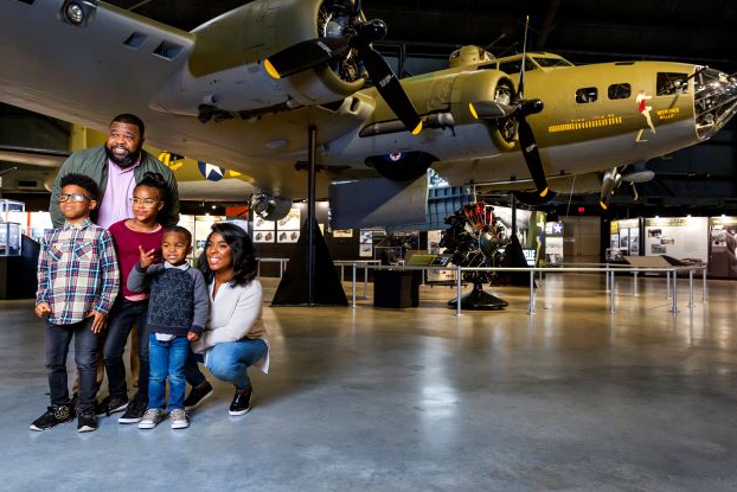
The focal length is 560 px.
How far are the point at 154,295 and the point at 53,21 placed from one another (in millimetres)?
5092

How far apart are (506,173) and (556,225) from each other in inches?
705

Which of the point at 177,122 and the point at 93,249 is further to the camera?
the point at 177,122

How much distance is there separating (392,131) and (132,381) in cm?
660

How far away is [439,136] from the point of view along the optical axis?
983 cm

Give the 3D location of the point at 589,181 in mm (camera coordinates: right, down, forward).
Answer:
(5432, -1575, 13626)

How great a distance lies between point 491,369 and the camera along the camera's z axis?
529 cm

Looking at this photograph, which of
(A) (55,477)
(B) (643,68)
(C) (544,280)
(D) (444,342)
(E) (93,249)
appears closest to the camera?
(A) (55,477)

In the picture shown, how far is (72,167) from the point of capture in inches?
142

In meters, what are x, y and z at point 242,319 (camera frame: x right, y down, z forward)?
(-0.80, 0.46, 3.55)

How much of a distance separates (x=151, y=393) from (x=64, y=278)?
0.87m

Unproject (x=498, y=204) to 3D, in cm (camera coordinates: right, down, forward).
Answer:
(494, -158, 2113)

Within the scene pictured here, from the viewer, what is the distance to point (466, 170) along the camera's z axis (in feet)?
39.3

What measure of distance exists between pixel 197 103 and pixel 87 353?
5594 mm

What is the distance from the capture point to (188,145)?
10.9 meters

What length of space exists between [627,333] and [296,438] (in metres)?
6.03

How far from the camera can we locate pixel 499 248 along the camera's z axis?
11.0 m

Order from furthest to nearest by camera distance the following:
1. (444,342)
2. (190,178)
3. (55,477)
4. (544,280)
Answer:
1. (544,280)
2. (190,178)
3. (444,342)
4. (55,477)

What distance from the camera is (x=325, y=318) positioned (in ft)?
29.6

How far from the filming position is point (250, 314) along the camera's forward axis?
11.7 feet

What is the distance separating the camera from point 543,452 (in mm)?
3064

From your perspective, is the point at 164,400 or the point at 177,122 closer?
the point at 164,400

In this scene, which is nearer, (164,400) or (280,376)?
(164,400)
